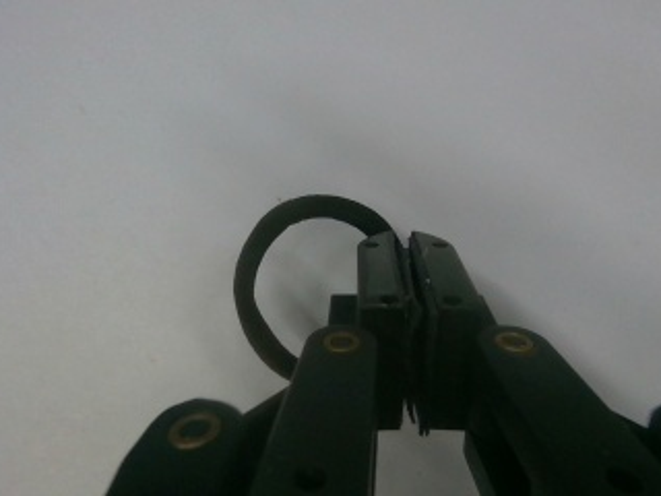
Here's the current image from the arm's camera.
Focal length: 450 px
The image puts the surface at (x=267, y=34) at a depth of 7.5 inches.
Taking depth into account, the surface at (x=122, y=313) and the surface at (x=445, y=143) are 5.0 inches apart.
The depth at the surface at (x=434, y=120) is 6.7 inches.
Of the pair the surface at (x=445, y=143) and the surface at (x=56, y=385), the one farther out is the surface at (x=445, y=143).
